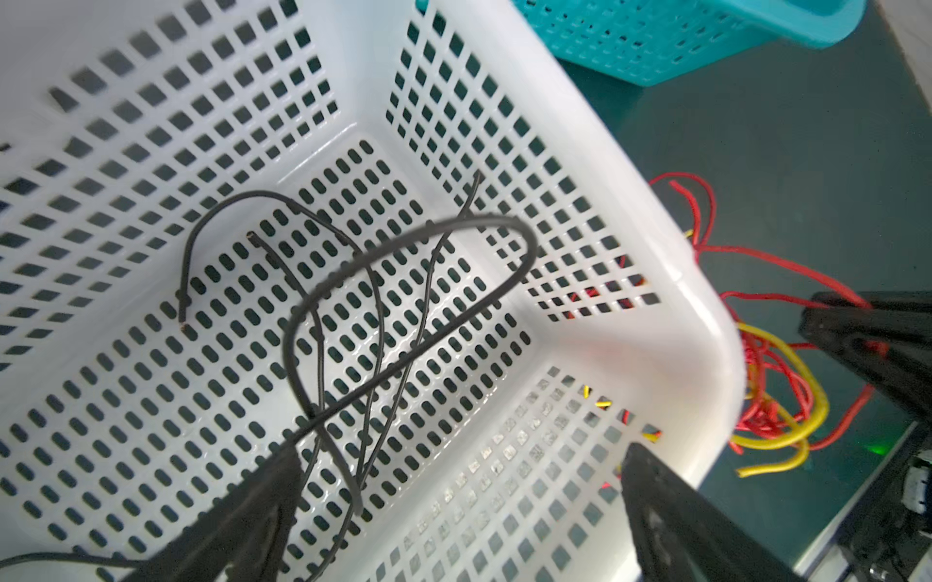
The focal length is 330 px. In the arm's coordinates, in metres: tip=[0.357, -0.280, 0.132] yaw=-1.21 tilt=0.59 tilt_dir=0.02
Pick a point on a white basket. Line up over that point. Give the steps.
White basket: pixel (166, 105)
Going straight down, the gripper lands at: (421, 381)
Offset right in the picture ≈ -0.108 m
Offset up in the picture ≈ 0.118 m
Picture right, in the arm's axes = (cos(yaw), sin(yaw)) = (cos(-1.21), sin(-1.21)) = (0.353, -0.936)
Picture up, in the arm's axes = (-sin(yaw), cos(yaw)) = (0.936, 0.353)
Move = offset right · picture right + offset up · picture up = -0.108 · (0.353, -0.936) + 0.118 · (0.936, 0.353) = (0.072, 0.143) m
Target = tip + move = (0.357, -0.280) + (0.072, 0.143) = (0.429, -0.137) m
Length of the move = √(0.072² + 0.143²) = 0.160 m
Lined up before moving (within 0.02 m)? 0.160 ≥ 0.02, so no
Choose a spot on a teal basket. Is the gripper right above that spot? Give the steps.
Teal basket: pixel (642, 41)
Going straight down, the gripper lands at: (421, 381)
Offset right in the picture ≈ 0.133 m
Offset up in the picture ≈ 0.201 m
Picture right, in the arm's axes = (cos(yaw), sin(yaw)) = (cos(-1.21), sin(-1.21)) = (0.353, -0.936)
Picture up, in the arm's axes = (-sin(yaw), cos(yaw)) = (0.936, 0.353)
Move = offset right · picture right + offset up · picture up = 0.133 · (0.353, -0.936) + 0.201 · (0.936, 0.353) = (0.235, -0.054) m
Target = tip + move = (0.357, -0.280) + (0.235, -0.054) = (0.592, -0.334) m
Length of the move = √(0.235² + (-0.054)²) = 0.241 m
Lined up (within 0.02 m)? 0.241 ≥ 0.02, so no
